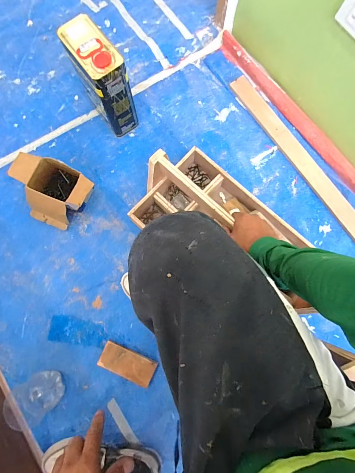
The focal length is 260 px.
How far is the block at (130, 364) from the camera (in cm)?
70.6
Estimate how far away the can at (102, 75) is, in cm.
70.2
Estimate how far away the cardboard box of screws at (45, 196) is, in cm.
72.7
